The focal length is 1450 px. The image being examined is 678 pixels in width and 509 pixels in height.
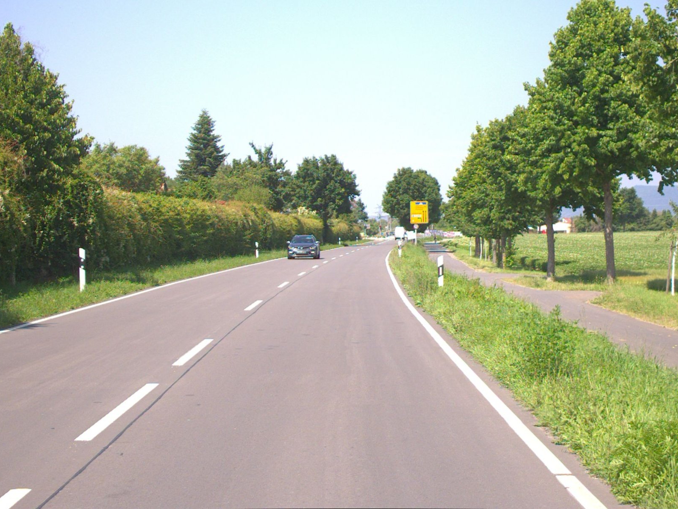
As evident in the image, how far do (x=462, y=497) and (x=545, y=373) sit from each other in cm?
505

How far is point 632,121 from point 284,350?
120 ft

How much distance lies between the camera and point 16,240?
32183mm

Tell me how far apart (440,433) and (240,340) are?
974 centimetres

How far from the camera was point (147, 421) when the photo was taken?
11832 millimetres

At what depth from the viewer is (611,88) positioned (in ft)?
175

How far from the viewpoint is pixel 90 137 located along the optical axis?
3888 cm

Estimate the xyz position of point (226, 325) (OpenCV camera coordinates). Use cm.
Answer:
(-184, 115, 2375)

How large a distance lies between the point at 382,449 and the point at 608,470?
5.67 ft

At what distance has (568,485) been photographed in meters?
8.86

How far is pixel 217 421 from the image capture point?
1187 cm

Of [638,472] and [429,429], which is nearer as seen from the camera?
[638,472]

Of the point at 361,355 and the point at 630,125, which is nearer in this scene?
the point at 361,355

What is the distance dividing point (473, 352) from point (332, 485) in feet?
32.5

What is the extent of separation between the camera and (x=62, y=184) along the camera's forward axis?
38.7m

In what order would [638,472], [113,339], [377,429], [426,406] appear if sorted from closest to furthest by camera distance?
1. [638,472]
2. [377,429]
3. [426,406]
4. [113,339]

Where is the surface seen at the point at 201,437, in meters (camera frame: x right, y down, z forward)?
(-1.03, 1.37, 10.96)

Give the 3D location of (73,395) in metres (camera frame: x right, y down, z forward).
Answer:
(-2.50, 1.31, 13.67)

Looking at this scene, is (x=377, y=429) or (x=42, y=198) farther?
(x=42, y=198)

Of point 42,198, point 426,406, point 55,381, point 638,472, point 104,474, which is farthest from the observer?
point 42,198

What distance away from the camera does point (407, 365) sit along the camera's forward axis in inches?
669

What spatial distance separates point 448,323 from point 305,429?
44.0 feet

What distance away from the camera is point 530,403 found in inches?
512
